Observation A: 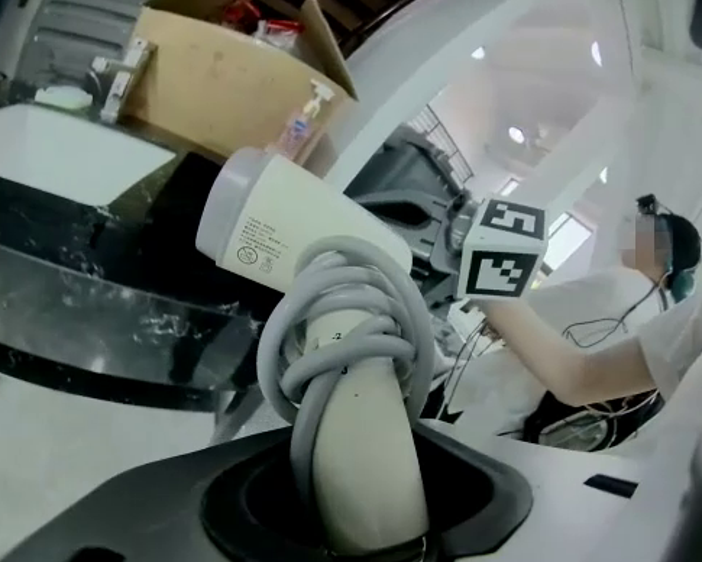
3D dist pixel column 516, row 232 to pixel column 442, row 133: 5730 millimeters.
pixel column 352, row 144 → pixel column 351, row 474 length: 872 millimeters.
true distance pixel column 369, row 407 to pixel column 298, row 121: 533 millimeters.
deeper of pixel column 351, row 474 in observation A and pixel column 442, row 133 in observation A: Pixel column 442, row 133 in observation A.
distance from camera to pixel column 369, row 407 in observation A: 68 millimeters.
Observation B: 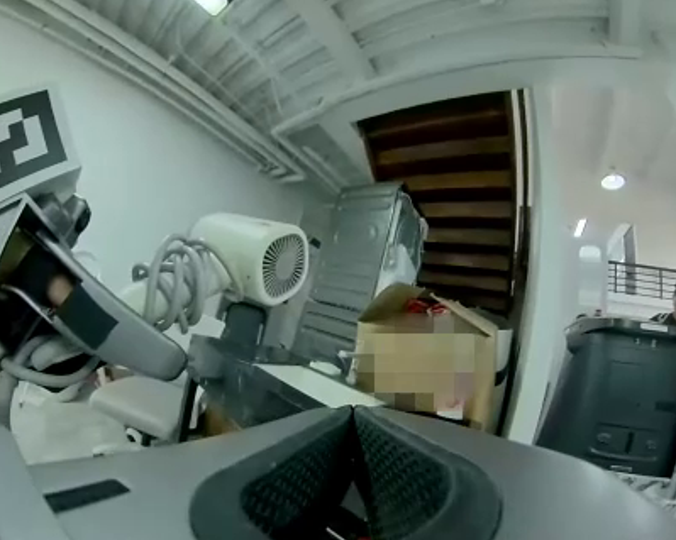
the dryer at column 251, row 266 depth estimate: 199 millimeters.
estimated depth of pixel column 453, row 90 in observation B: 1364 millimeters.
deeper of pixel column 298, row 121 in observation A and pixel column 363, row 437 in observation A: Pixel column 298, row 121 in observation A.
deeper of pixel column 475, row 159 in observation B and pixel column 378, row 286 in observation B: Pixel column 475, row 159 in observation B.
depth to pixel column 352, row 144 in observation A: 732 millimeters.
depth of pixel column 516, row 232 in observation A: 144 millimeters.
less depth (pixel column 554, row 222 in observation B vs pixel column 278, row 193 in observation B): Pixel column 554, row 222 in observation B.
